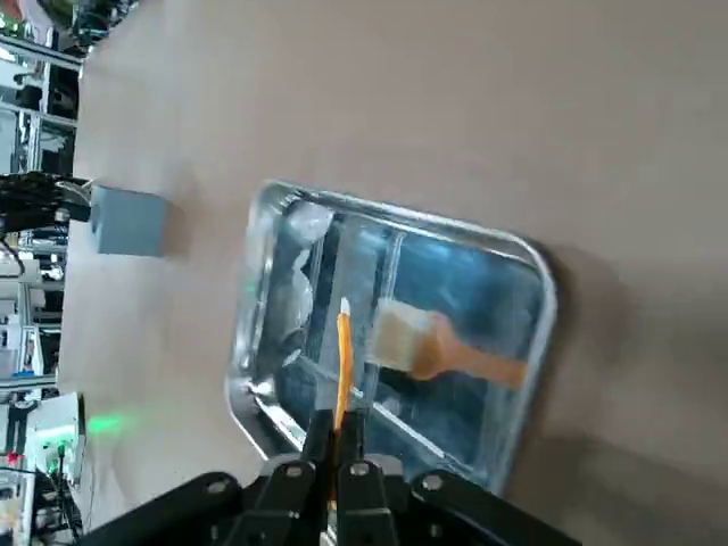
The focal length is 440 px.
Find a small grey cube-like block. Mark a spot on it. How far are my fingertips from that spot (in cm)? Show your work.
Where the fingertips would meet: pixel (341, 429), depth ≈ 15.6 cm
Small grey cube-like block: pixel (127, 218), depth ≈ 61.9 cm
Ahead = object depth - fingertip depth = 61.9 - 15.6 = 46.3 cm
Right of the fingertips ≈ -32.7 cm
Down from the fingertips ≈ -13.4 cm
Straight-line distance = sqrt(ahead^2 + right^2 + down^2) = sqrt(46.3^2 + (-32.7)^2 + (-13.4)^2) = 58.2 cm
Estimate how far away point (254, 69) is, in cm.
43.3
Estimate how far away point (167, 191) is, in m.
0.643
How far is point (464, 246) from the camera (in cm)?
22.3
